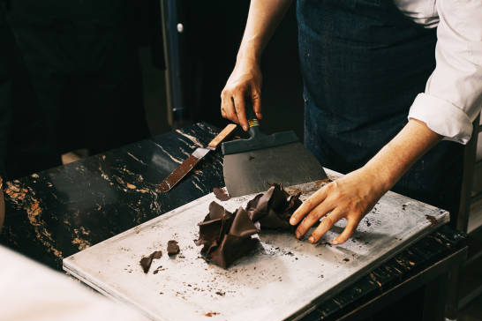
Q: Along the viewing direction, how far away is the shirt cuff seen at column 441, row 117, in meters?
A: 1.491
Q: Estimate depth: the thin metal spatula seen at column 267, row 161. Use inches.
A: 64.6
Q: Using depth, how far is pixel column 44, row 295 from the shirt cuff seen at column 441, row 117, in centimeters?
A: 91.0
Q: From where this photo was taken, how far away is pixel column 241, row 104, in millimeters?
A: 1773
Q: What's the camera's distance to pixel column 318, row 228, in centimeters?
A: 143.3
